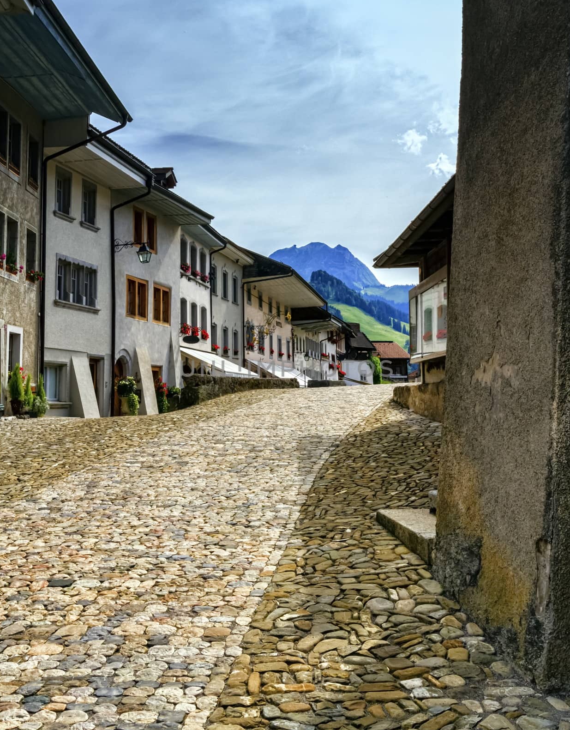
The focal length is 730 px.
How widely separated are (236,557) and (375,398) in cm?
1494

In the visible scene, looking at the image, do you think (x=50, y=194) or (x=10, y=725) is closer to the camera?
(x=10, y=725)

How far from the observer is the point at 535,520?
3.64 metres

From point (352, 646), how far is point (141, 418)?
13.5m

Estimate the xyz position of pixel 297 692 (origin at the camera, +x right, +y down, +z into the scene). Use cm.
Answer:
(6, 169, 376)

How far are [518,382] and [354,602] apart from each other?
2.04m

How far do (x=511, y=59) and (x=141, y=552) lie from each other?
4894 millimetres

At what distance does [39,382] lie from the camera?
66.4 feet

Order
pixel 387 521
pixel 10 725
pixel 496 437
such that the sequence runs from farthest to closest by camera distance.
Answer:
pixel 387 521, pixel 496 437, pixel 10 725

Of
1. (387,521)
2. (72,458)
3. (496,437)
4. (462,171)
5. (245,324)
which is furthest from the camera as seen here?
(245,324)

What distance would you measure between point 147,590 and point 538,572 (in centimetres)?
303

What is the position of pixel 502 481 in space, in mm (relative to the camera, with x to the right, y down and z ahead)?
(1222, 655, 4089)

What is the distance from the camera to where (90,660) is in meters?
4.16

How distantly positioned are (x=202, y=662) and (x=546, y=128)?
11.3 ft

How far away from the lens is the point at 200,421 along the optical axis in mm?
16154

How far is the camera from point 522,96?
13.2 ft

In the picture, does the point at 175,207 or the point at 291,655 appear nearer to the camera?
the point at 291,655

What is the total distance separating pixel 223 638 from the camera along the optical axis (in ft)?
14.9

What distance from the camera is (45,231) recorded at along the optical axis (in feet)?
69.3

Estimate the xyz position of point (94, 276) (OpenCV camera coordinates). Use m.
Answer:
(-6.21, -2.89, 23.82)

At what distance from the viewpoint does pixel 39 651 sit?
4309 millimetres

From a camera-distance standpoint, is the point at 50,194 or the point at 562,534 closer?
the point at 562,534

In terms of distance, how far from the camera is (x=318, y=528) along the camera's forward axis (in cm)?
706
